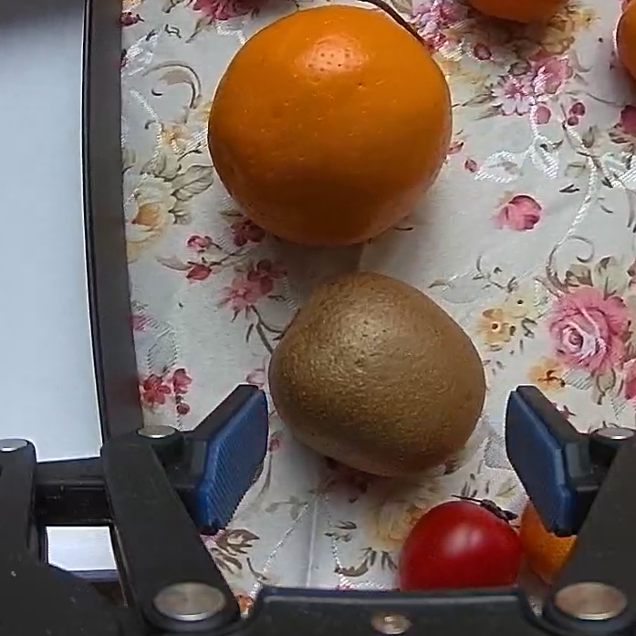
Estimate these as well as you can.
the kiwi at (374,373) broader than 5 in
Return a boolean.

false

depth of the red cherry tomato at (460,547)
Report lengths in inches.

7

